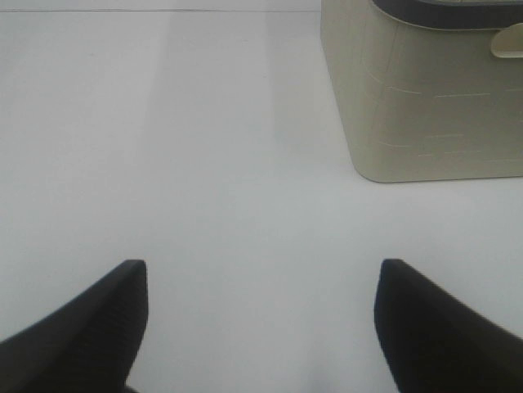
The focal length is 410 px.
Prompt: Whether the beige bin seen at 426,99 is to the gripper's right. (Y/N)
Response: Y

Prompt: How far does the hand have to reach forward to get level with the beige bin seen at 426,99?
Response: Approximately 24.3 centimeters

